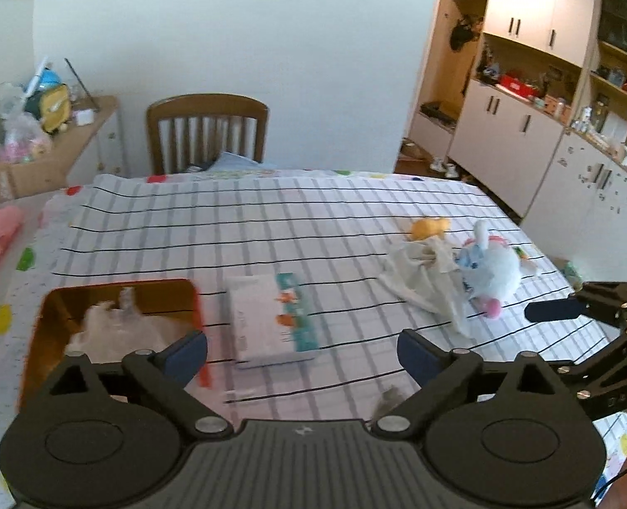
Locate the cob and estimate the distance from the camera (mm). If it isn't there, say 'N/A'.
N/A
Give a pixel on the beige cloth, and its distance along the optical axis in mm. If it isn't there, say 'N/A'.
(426, 273), 416 millimeters
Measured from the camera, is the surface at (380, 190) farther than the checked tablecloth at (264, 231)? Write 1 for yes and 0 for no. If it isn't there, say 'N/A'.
1
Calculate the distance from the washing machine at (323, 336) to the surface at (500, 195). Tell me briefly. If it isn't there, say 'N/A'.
N/A
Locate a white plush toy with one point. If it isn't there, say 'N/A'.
(488, 269)
